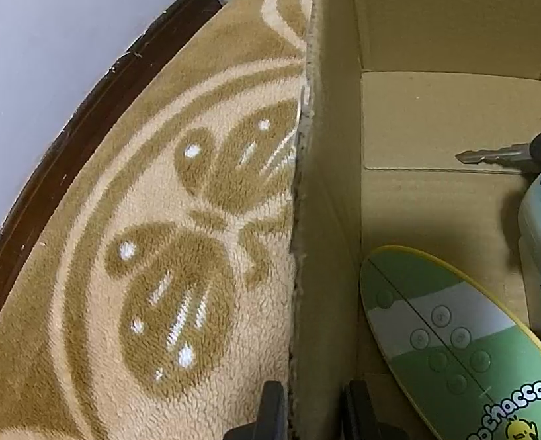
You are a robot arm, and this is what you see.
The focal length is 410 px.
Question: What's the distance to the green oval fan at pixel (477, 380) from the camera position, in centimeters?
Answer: 12.4 cm

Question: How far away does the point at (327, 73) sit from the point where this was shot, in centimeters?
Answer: 11.0 cm

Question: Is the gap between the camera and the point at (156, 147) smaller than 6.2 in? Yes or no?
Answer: No

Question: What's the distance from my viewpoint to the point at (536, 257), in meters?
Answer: 0.127 m

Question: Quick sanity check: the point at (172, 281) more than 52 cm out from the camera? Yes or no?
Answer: No

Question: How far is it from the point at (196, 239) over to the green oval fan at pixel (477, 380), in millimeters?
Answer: 163 mm

